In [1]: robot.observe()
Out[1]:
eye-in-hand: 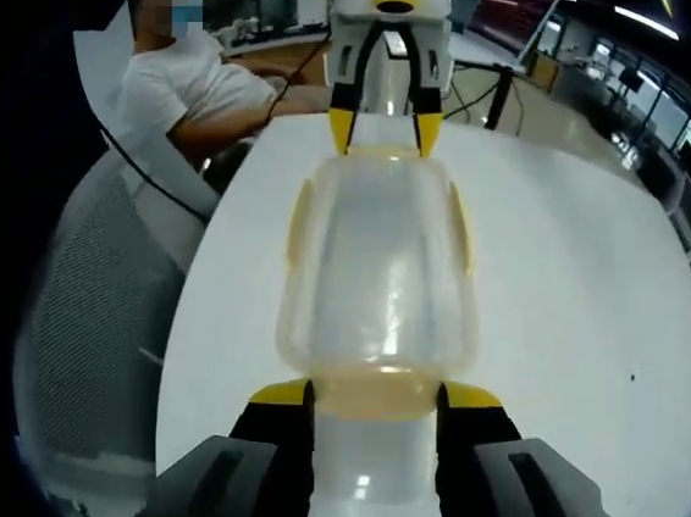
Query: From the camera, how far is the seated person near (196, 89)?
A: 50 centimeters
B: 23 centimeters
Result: A: 50 centimeters
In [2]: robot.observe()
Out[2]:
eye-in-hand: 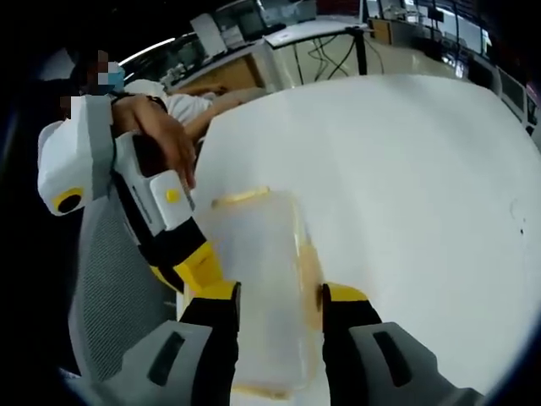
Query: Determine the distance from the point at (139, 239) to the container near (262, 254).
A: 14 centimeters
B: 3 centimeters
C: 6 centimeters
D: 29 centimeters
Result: A: 14 centimeters
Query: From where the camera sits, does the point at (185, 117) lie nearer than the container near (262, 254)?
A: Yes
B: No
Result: B: No
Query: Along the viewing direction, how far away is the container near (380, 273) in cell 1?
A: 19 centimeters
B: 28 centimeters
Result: A: 19 centimeters
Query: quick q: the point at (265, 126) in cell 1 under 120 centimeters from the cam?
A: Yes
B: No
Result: A: Yes
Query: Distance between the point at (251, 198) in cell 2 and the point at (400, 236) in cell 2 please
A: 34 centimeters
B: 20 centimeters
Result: B: 20 centimeters
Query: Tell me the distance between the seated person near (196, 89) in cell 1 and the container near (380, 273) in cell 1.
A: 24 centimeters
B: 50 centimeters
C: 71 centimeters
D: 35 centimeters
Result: C: 71 centimeters
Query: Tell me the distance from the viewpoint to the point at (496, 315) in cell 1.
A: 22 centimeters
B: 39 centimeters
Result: A: 22 centimeters
